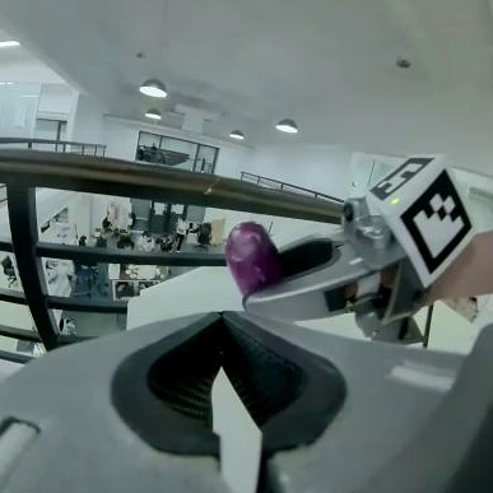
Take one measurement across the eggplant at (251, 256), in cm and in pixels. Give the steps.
True size ≈ 4.5 cm
Endpoints: (228, 268), (274, 245)
Apparent size = √((274 - 228)² + (268 - 245)²) = 51 px
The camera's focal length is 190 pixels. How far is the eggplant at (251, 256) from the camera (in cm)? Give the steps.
Depth = focal length × true size / apparent size = 190 × 4.5 / 51 = 16.8 cm
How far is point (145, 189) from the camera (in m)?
0.399
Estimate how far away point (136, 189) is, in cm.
39.4
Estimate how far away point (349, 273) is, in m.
0.118
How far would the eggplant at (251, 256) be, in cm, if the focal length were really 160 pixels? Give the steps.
Depth = focal length × true size / apparent size = 160 × 4.5 / 51 = 14.1 cm
